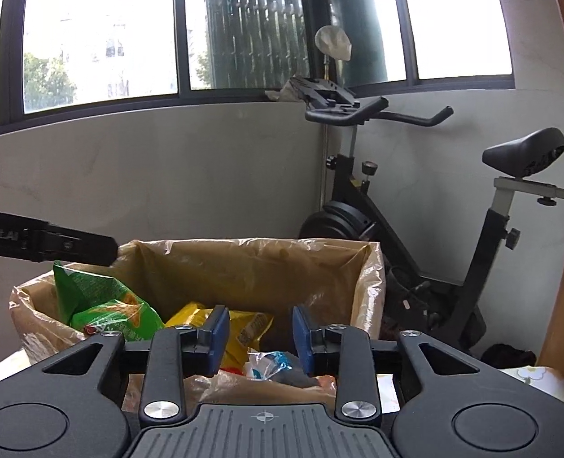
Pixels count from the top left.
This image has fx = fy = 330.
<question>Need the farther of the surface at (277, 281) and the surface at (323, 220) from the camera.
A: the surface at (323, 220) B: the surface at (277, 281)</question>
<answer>A</answer>
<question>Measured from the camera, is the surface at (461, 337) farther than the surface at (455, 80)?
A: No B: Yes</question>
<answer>A</answer>
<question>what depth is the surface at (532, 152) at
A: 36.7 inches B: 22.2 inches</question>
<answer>B</answer>
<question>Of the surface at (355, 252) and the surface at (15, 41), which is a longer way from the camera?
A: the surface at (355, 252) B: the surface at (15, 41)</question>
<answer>B</answer>
